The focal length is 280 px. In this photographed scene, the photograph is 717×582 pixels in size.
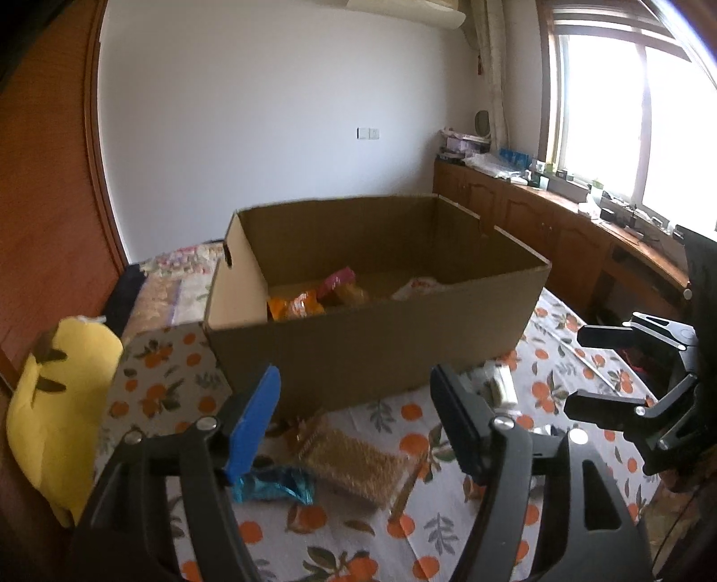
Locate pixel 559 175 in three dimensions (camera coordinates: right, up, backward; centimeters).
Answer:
(135.1, 81.2, -133.5)

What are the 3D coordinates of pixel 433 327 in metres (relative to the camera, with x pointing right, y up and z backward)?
(0.060, -0.024, -0.208)

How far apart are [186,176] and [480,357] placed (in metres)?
1.991

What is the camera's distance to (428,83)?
5.373 ft

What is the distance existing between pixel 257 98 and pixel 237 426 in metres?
1.970

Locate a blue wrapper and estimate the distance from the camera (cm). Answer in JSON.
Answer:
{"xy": [273, 485], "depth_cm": 16.3}

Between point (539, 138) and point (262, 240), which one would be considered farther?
point (539, 138)

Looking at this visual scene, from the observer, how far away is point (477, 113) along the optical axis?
1.836 metres

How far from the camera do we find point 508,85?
54.90 inches

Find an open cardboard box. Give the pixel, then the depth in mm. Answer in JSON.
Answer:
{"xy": [381, 340], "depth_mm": 196}

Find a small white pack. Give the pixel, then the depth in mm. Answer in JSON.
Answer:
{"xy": [501, 384], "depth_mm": 246}

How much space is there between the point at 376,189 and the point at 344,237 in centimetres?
182.9

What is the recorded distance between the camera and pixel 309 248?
39.1 cm

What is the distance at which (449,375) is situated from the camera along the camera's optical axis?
103mm

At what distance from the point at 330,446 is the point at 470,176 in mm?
1990

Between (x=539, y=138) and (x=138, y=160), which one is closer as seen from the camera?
(x=138, y=160)

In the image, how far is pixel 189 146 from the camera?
4.544ft

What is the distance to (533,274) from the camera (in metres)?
0.218

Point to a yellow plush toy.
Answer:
[53, 403]

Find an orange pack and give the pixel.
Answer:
[295,307]

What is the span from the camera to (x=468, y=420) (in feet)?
0.252

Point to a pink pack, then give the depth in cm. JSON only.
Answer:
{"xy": [336, 279], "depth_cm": 36.8}

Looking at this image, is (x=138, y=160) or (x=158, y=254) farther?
(x=158, y=254)
